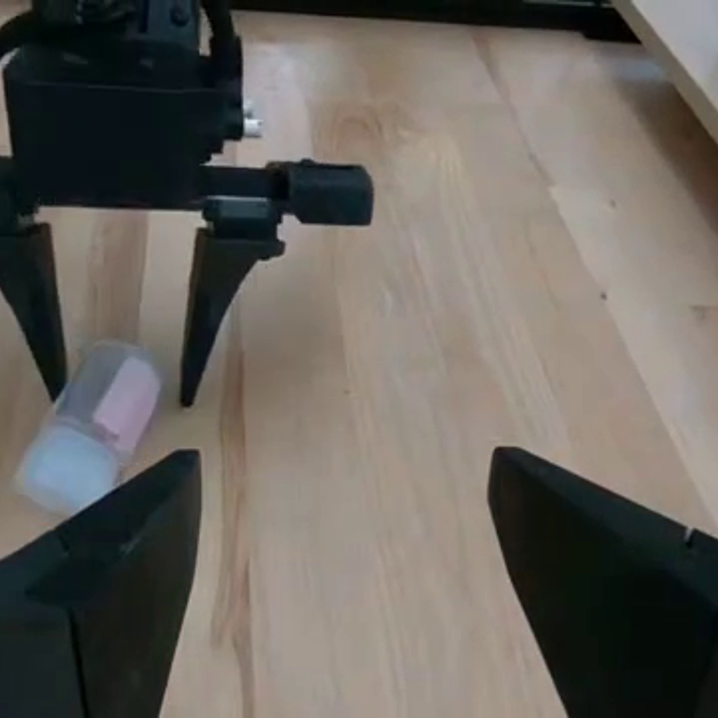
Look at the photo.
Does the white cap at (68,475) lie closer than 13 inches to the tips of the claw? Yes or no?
Yes
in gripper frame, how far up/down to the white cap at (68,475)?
Down: 2.5 inches
